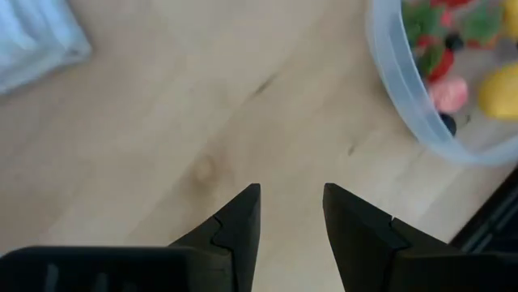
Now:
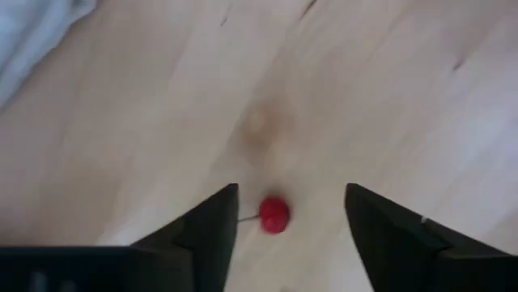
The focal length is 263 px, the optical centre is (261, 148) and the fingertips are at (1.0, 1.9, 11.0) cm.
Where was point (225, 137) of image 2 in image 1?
[173, 181]
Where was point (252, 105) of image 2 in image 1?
[201, 158]
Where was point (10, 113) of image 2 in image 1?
out of view
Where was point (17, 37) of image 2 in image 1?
[7, 70]
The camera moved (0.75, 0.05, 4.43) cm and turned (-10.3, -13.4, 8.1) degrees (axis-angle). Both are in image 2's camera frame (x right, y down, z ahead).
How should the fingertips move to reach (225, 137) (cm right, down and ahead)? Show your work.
In image 1: (173, 181)
Lens distortion: small
Without the rotation = (173, 181) rotated by (10.3, 13.4, -8.1) degrees = (240, 140)
Disparity in x = 240 - 225 = 15 px
Pixels from centre = 240 - 261 = -21 px
Depth = (focal length * move right - pixels from centre * move ahead) / disparity = (263 * 0.75 - (-21) * 4.43) / 15 = (197.25 - (-93.03)) / 15 = 290.28 / 15 = 19.4 cm
Right of the camera = (x - centre x) * depth / focal length = (225 - 261) * 19.4 / 263 = -2.7 cm
Down from the camera = (y - centre y) * depth / focal length = (137 - 148) * 19.4 / 263 = -0.8 cm
From the fingertips = (right, down, depth) - fingertips = (-2.7, -0.8, 19.4) - (1.0, 1.9, 11.0) = (-3.7, -2.7, 8.4) cm
Is that point where the fingertips would close? no
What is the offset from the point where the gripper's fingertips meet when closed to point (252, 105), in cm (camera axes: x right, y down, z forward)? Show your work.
In image 1: (201, 158)
Lens distortion: small
Without the rotation = (201, 158) rotated by (10.3, 13.4, -8.1) degrees = (262, 115)
Disparity in x = 262 - 252 = 10 px
Pixels from centre = 262 - 261 = 1 px
Depth = (focal length * move right - pixels from centre * move ahead) / disparity = (263 * 0.75 - 1 * 4.43) / 10 = (197.25 - 4.43) / 10 = 192.82 / 10 = 19.3 cm
Right of the camera = (x - centre x) * depth / focal length = (252 - 261) * 19.3 / 263 = -0.7 cm
Down from the camera = (y - centre y) * depth / focal length = (105 - 148) * 19.3 / 263 = -3.2 cm
From the fingertips = (right, down, depth) - fingertips = (-0.7, -3.2, 19.3) - (1.0, 1.9, 11.0) = (-1.7, -5.1, 8.3) cm
Is that point where the fingertips would close? no
